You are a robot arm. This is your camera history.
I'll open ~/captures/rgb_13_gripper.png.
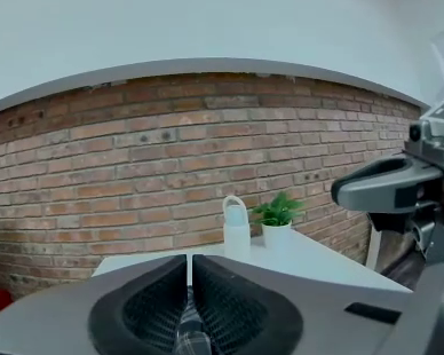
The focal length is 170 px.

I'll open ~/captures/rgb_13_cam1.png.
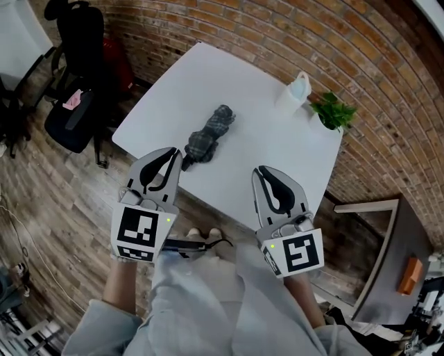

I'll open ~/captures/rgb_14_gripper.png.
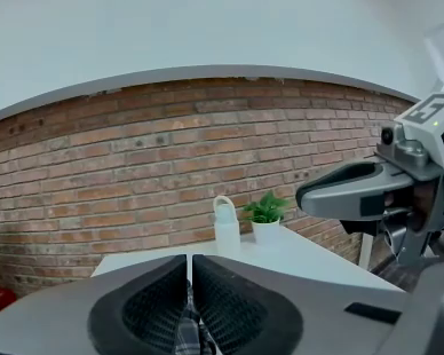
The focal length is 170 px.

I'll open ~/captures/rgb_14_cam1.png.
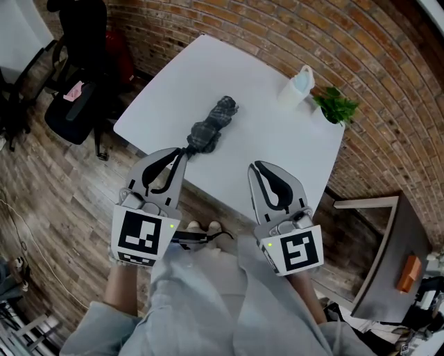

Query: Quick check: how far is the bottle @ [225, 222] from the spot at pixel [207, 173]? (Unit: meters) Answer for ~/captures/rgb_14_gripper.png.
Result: 0.236 meters
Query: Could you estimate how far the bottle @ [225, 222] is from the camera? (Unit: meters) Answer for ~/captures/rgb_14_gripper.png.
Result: 0.584 meters
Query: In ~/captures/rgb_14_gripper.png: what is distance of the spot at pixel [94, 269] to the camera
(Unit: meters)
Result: 0.614 meters
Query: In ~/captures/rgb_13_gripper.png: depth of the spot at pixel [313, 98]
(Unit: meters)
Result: 0.827 meters
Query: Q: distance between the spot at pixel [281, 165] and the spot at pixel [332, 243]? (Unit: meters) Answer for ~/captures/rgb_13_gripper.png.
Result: 0.566 meters
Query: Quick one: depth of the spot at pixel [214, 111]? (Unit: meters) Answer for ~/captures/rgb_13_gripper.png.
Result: 0.684 meters
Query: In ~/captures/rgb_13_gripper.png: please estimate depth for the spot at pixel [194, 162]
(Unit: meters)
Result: 0.669 meters
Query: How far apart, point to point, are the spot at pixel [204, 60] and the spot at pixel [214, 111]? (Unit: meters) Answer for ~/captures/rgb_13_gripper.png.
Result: 0.208 meters
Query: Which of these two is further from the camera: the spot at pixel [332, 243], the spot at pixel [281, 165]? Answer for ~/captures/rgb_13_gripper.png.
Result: the spot at pixel [332, 243]
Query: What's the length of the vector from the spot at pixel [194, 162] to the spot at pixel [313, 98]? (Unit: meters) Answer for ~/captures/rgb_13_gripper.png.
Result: 0.703 meters
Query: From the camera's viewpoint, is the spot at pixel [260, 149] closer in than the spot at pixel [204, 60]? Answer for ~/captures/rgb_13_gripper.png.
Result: no
